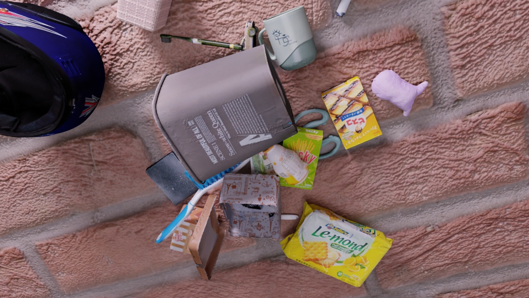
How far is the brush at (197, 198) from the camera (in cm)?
87.7
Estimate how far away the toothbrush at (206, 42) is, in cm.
78.6
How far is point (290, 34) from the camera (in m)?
0.72
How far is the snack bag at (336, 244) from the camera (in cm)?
95.1
